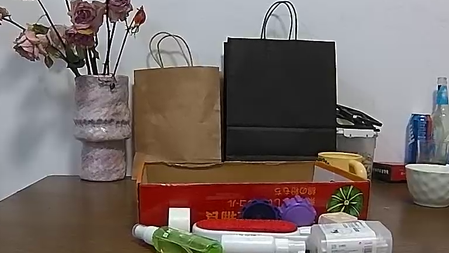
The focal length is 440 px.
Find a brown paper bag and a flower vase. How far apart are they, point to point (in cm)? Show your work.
Brown paper bag: at (176, 102), depth ≈ 100.3 cm
Flower vase: at (102, 96), depth ≈ 94.8 cm
Gap across the image ≈ 16.4 cm
Depth gap = 100.3 − 94.8 = 5.5 cm
Straight-line distance = √(gap across the image² + depth gap²) = √(16.4² + 5.5²) = 17.3 cm
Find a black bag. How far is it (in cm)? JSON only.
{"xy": [280, 86], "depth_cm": 93.6}
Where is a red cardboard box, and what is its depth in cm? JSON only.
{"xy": [215, 192], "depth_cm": 56.0}
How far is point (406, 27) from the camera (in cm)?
100.0
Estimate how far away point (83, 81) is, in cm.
95.3
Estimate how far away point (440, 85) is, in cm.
97.4
